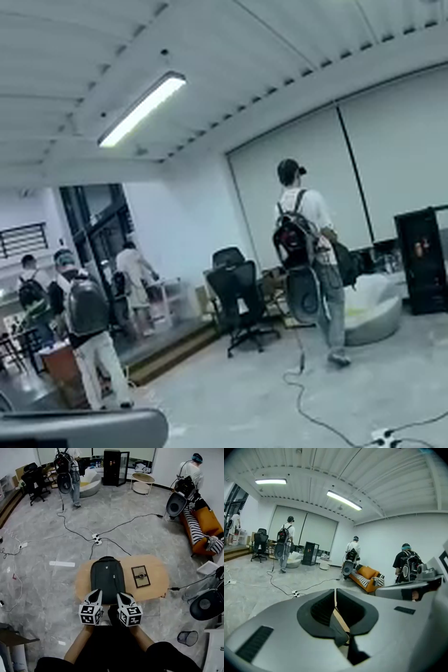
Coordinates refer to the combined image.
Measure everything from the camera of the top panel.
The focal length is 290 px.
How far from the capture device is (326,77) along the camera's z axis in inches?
115.28

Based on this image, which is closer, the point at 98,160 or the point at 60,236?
the point at 98,160

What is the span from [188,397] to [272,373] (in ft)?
2.444

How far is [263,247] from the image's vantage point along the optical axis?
149.33 inches

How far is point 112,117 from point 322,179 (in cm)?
224.0

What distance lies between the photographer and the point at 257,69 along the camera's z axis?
9.196 feet

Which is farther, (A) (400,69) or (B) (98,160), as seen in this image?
(B) (98,160)

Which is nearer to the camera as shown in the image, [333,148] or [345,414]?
[345,414]

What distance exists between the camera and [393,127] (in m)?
2.684

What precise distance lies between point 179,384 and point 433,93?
3769mm

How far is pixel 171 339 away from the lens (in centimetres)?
356.7

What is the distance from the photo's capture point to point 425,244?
2191 mm

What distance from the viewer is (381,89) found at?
2734 mm

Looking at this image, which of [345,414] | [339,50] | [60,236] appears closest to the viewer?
[345,414]

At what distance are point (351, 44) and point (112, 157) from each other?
9.483 feet

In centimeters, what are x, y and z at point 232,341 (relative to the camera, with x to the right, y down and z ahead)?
(6.0, 128.9, 305.8)

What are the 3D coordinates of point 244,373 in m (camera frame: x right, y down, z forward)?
(0.129, 1.256, 2.235)

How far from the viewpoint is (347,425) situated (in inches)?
43.63

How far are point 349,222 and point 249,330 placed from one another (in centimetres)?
162.5

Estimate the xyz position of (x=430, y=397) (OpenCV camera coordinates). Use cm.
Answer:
(104.1, 84.8, 104.6)

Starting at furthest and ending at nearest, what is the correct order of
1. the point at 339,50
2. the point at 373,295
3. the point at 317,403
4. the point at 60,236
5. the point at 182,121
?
the point at 60,236 → the point at 182,121 → the point at 339,50 → the point at 373,295 → the point at 317,403

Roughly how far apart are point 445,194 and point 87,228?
22.571 feet

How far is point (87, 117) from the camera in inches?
108.38
